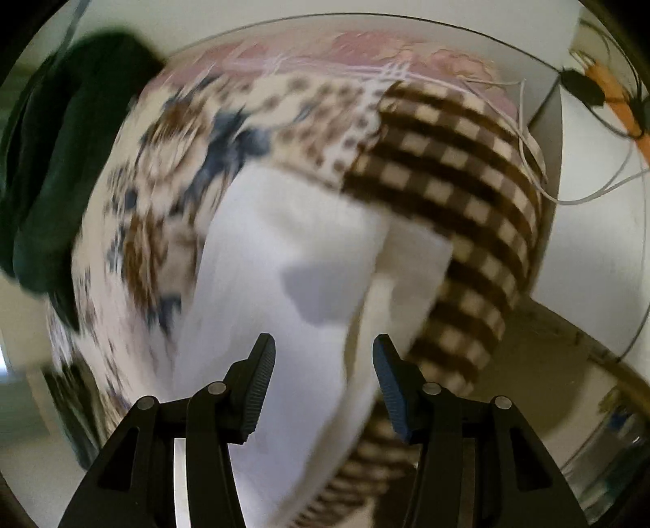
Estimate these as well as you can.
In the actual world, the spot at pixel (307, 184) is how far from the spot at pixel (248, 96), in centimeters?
13.3cm

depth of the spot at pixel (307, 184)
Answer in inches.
6.6in

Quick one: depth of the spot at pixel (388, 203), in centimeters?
14.5cm

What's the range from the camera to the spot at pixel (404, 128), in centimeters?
14.0cm

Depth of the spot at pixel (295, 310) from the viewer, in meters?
0.168m

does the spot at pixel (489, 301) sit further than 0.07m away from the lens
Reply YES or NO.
YES

